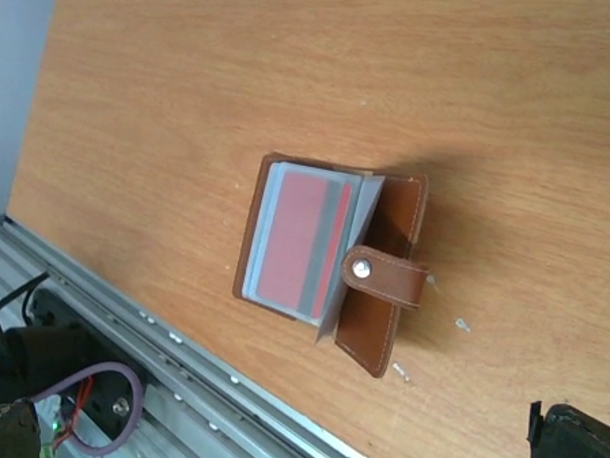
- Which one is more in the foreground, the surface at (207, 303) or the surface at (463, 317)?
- The surface at (463, 317).
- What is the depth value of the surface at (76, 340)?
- 467 mm.
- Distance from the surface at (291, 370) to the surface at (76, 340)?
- 228 mm.
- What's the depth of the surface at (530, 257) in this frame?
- 269 mm.
